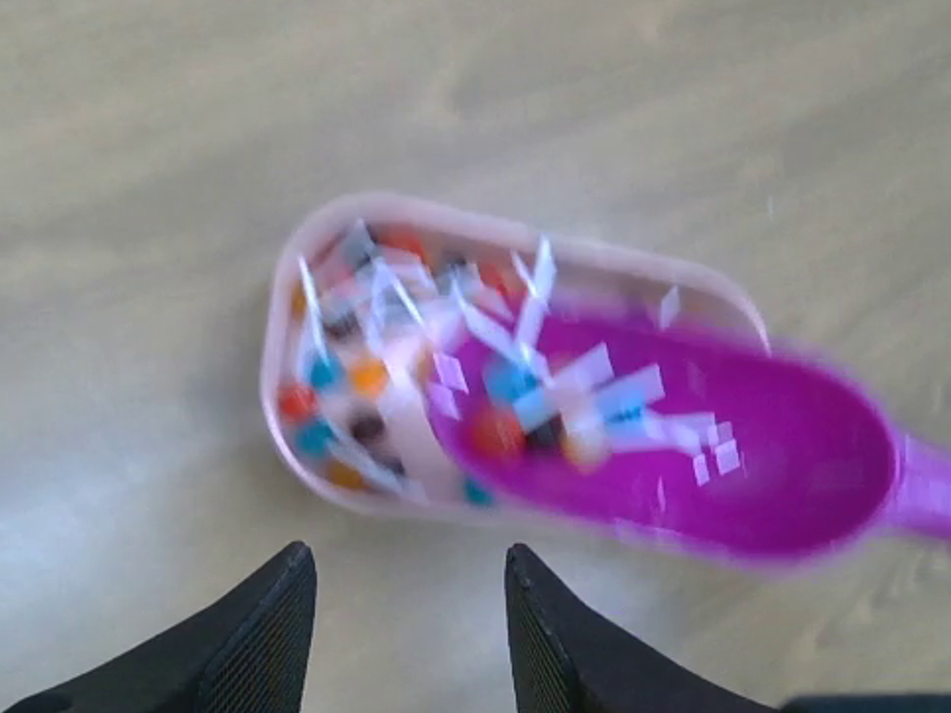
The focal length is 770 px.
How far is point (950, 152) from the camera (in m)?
0.380
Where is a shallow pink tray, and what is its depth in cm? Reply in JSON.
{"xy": [601, 280], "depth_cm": 32.2}
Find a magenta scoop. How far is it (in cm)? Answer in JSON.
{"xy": [694, 442], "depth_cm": 21.7}
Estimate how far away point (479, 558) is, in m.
0.307
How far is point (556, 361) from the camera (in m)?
0.213
